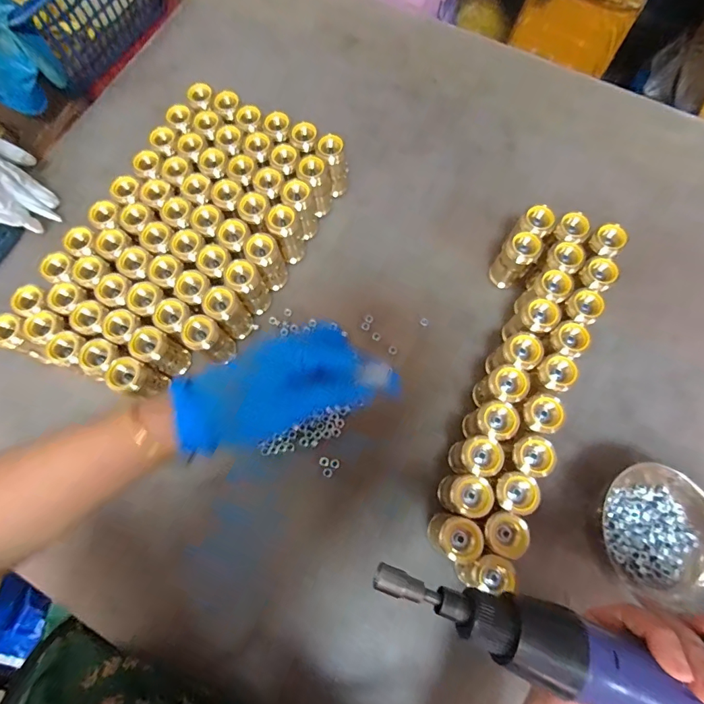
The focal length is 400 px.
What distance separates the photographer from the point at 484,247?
43.4cm

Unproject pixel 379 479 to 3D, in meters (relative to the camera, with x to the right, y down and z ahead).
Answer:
(0.025, 0.118, 0.371)

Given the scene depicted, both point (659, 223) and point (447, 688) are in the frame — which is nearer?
point (447, 688)

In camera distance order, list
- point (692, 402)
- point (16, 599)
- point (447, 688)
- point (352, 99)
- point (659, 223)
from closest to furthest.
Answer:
point (447, 688), point (692, 402), point (659, 223), point (352, 99), point (16, 599)

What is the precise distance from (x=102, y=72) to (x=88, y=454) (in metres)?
0.514

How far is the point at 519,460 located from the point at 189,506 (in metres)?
0.288

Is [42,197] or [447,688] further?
[42,197]

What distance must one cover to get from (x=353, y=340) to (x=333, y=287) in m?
0.062

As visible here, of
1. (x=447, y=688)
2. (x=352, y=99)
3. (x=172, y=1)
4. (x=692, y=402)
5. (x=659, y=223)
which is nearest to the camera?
(x=447, y=688)

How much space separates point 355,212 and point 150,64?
34.4 centimetres

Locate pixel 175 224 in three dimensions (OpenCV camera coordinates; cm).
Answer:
(-17.1, -12.3, 38.8)

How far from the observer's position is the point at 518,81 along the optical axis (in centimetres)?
45.0

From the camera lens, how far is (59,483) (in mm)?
243

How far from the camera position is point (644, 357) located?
0.388m

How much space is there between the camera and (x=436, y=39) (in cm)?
48.3

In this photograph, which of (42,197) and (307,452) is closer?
(307,452)

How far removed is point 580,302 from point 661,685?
0.264m

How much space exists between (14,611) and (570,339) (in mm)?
1050

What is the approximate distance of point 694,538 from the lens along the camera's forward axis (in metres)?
0.326

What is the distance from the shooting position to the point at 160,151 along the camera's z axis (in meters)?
0.414

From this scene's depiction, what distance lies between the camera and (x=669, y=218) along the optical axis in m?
0.423

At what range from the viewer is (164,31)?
0.525 m

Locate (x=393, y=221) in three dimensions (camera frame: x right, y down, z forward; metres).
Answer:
(0.045, -0.142, 0.437)
